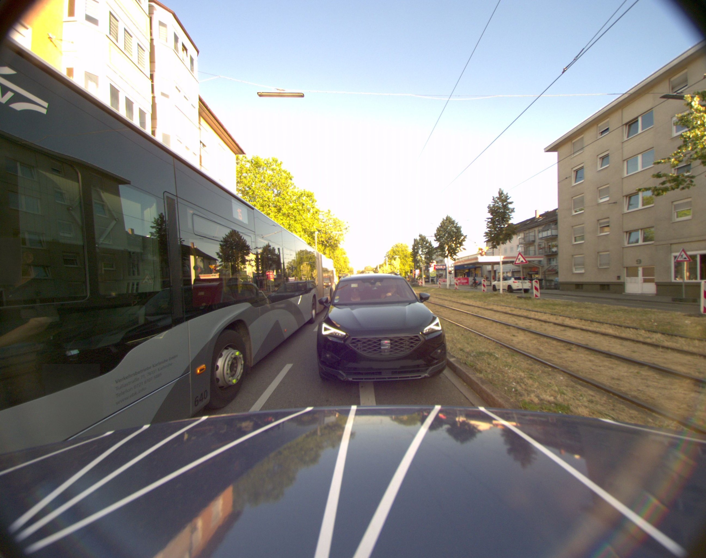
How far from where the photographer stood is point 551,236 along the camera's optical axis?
43307mm

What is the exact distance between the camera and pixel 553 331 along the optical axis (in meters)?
7.20

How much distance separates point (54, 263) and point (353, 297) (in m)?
3.52

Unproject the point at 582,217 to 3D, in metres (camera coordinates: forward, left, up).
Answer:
(22.18, -20.44, 5.71)

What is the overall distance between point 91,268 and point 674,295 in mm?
26631

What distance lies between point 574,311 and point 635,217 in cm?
1434

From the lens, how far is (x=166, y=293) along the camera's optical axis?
2.12 m

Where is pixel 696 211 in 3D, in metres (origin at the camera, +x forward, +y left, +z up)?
(14.81, -20.45, 4.22)

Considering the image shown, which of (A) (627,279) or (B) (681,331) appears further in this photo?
(A) (627,279)

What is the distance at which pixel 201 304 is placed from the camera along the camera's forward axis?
10.0ft

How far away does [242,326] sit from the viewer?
348cm

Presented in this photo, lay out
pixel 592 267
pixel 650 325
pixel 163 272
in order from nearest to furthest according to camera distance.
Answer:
pixel 163 272 < pixel 650 325 < pixel 592 267

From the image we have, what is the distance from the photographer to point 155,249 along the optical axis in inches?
82.5

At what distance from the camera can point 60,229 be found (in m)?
1.38

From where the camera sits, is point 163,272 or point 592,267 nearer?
point 163,272

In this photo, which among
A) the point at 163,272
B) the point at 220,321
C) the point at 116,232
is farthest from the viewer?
the point at 220,321

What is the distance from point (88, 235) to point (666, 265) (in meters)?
26.7

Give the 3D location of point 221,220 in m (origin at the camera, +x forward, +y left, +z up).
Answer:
(3.08, 1.65, 0.76)

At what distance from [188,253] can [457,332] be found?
673 cm

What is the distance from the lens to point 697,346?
5449mm

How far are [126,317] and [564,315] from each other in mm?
12945

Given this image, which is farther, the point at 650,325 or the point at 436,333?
the point at 650,325

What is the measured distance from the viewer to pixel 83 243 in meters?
1.58
